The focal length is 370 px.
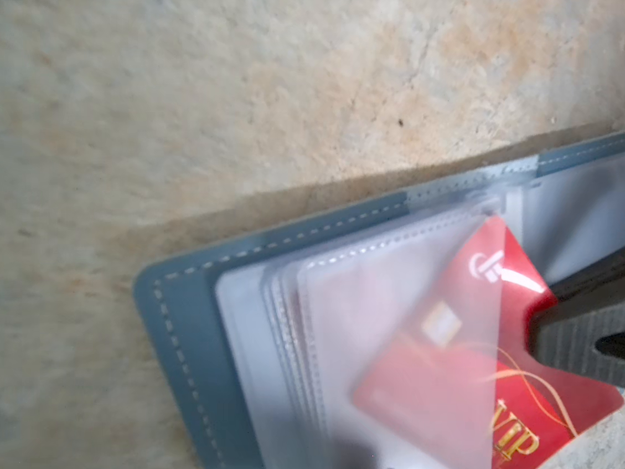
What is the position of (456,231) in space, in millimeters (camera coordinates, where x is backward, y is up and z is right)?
(-83, 0, 34)

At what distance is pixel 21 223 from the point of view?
6.8cm

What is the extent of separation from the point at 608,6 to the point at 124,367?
0.154 metres

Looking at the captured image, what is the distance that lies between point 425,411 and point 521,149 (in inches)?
2.93

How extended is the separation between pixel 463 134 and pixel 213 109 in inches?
2.36

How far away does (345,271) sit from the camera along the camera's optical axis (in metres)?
0.078

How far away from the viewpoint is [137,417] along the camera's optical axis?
7.8 centimetres

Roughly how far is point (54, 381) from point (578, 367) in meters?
0.121

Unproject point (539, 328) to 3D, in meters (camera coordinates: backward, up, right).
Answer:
(-0.088, -0.023, 0.061)

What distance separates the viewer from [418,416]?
89 mm

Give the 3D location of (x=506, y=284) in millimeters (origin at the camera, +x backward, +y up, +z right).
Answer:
(-88, -12, 50)

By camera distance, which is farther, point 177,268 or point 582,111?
point 582,111

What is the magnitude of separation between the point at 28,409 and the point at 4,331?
1.4 centimetres

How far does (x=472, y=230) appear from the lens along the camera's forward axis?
0.273 ft

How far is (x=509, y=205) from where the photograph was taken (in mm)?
99

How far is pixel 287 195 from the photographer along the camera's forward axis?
0.267ft

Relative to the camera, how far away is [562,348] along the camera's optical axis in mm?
88

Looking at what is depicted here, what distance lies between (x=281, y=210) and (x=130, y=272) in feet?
0.097

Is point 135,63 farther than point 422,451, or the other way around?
point 422,451

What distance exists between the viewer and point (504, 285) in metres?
0.088
